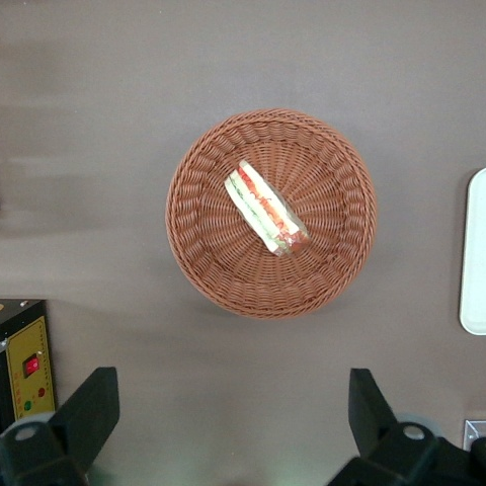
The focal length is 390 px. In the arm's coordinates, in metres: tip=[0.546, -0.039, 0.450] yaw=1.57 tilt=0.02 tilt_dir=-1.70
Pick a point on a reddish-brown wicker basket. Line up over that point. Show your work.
Reddish-brown wicker basket: at (316, 169)
Where the gripper would land: (262, 234)
Gap right in the image ≈ 0.081 m
Gap up in the image ≈ 0.098 m
Image right, in the arm's axes = (cos(yaw), sin(yaw)) = (cos(1.57), sin(1.57)) = (0.001, 1.000)
Image up, in the arm's axes = (-sin(yaw), cos(yaw)) = (-1.000, 0.001)
Move = gap right · image right + gap up · image up = 0.081 · (0.001, 1.000) + 0.098 · (-1.000, 0.001) = (-0.098, 0.081) m
Goal = tip + move = (0.546, -0.039) + (-0.098, 0.081) = (0.448, 0.042) m
Length of the move = √((-0.098)² + 0.081²) = 0.127 m
Lined up to begin with (within 0.02 m)? 0.127 ≥ 0.02, so no
